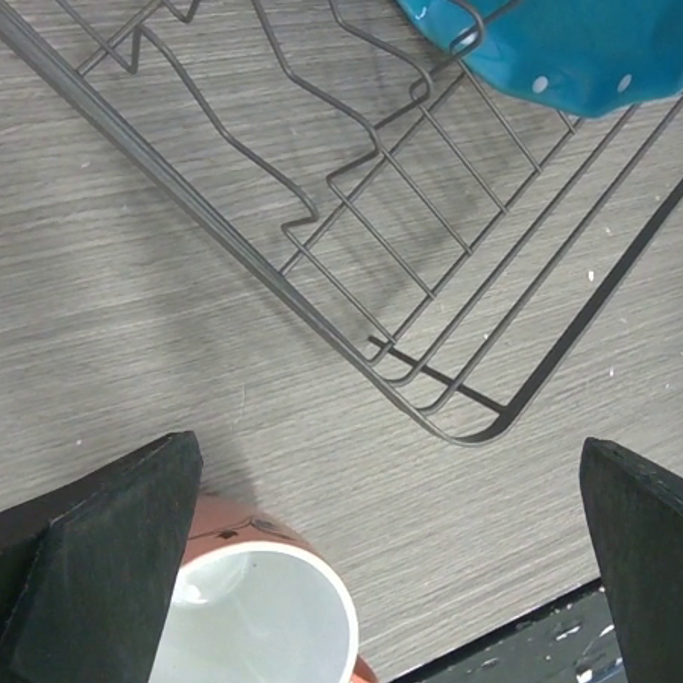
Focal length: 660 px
<question>Based on the image, should the gripper go left or right to approach the blue white-dotted plate located at (589, 56)?</question>
<answer>right</answer>
<question>Based on this photo, does the rack located at (415, 208) appear right of the end effector? True or false?</question>
<answer>True.</answer>
<question>in the photo, does the blue white-dotted plate located at (589, 56) have to go down or up to get to the rack located at (415, 208)?</question>
<answer>down</answer>
<question>Along the gripper's pointing axis, does a displacement of 380 mm bring the fingertips beyond the plane level with the blue white-dotted plate located at (589, 56)? True or false?</question>
<answer>True.</answer>
<question>If the gripper moves 100 mm forward, will its fingertips overshoot the rack located at (415, 208)? True or false?</question>
<answer>False.</answer>
